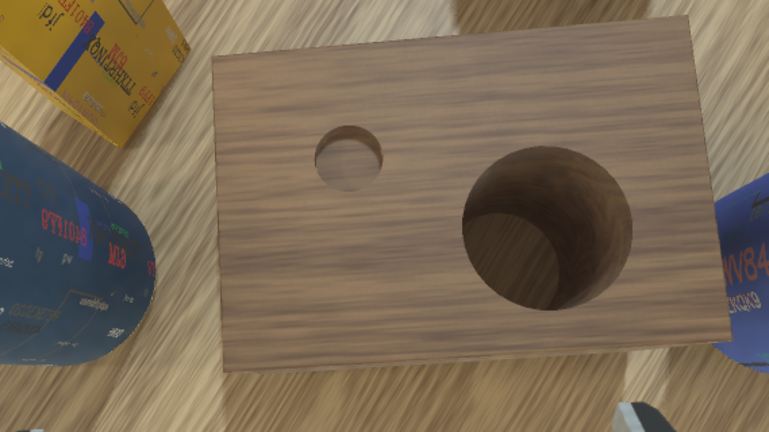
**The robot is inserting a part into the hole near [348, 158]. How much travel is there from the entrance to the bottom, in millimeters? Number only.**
5

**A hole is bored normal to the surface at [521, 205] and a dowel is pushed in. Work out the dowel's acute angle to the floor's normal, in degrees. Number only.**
90

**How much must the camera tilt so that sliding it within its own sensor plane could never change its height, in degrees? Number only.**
12

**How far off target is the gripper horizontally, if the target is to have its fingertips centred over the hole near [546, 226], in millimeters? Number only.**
65

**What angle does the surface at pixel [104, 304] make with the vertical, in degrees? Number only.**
0

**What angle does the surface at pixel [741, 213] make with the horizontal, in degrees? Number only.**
90

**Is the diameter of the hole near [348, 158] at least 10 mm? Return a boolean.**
True

